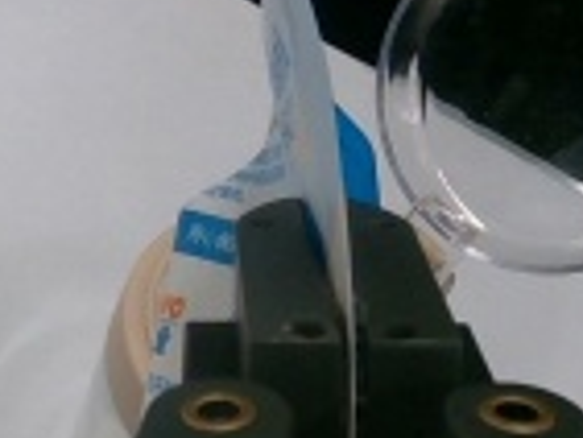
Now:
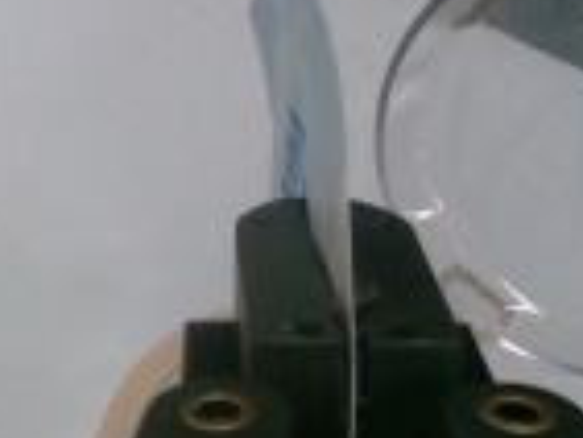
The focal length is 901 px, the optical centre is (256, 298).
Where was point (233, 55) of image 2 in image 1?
[245, 108]
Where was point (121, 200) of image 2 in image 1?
[140, 198]
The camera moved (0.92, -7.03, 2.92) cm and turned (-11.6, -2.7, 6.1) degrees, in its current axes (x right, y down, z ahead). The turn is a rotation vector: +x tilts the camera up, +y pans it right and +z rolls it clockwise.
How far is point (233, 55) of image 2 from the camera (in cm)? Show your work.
Same point in image 1: (245, 108)
Lens distortion: small
With the camera's turn undone = (245, 108) rotated by (11.6, 2.7, -6.1) degrees = (257, -93)
Shift in y = -93 − 55 = -148 px
Pixels from centre = -93 − 298 = -391 px
Depth = (focal length × move down − pixels from centre × move ahead) ÷ shift = (901 × (-7.03) − (-391) × 2.92) ÷ (-148) = (-6334.03 − (-1141.72)) ÷ (-148) = -5192.31 ÷ (-148) = 35.1 cm
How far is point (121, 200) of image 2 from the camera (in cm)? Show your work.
Same point in image 1: (140, 198)
Lens distortion: small
With the camera's turn undone = (140, 198) rotated by (11.6, 2.7, -6.1) degrees = (159, 19)
Shift in y = 19 − 200 = -181 px
Pixels from centre = 19 − 298 = -279 px
Depth = (focal length × move down − pixels from centre × move ahead) ÷ shift = (901 × (-7.03) − (-279) × 2.92) ÷ (-181) = (-6334.03 − (-814.68)) ÷ (-181) = -5519.35 ÷ (-181) = 30.5 cm
